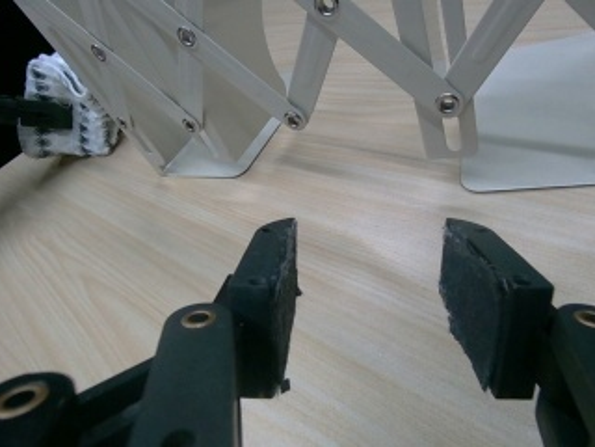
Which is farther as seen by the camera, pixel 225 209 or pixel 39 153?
pixel 39 153

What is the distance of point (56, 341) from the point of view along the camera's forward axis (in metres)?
0.240

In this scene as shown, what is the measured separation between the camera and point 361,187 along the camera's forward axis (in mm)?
228

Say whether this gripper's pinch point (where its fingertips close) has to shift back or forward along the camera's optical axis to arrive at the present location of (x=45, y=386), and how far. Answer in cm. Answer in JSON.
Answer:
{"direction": "back", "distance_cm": 5.4}

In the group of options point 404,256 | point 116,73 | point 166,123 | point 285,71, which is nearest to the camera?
point 404,256

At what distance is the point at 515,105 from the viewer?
0.223 meters

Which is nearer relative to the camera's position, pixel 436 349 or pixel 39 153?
pixel 436 349

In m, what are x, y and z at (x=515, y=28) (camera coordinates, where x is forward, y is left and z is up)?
(0.131, -0.075, 0.066)

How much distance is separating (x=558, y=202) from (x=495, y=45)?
0.255 feet

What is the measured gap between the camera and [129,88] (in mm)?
264

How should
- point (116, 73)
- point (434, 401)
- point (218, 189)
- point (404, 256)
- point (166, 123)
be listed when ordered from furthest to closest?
point (166, 123) > point (218, 189) > point (116, 73) > point (404, 256) > point (434, 401)

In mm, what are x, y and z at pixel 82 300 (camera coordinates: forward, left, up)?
(257, 129, -47)

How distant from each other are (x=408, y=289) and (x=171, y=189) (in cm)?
20.3

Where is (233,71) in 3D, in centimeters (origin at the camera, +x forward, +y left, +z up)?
(19.3, 3.0, 7.1)

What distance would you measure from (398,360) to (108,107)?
0.806 ft

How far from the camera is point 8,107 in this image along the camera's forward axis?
0.355 metres

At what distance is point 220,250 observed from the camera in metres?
0.239

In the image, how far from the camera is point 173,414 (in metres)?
0.050

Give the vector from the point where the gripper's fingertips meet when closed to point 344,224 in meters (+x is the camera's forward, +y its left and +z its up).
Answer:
(0.102, -0.006, 0.006)

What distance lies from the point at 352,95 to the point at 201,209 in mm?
138

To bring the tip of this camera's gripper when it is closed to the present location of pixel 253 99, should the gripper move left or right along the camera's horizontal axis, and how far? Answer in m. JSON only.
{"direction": "left", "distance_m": 0.040}

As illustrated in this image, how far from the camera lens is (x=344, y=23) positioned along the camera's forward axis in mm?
149

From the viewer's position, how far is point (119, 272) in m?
0.262

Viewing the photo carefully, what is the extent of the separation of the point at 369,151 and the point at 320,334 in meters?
0.123

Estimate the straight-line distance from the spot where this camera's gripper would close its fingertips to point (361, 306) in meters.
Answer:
0.071

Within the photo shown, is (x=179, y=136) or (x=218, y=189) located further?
(x=179, y=136)

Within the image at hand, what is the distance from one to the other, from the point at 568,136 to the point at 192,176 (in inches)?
9.55
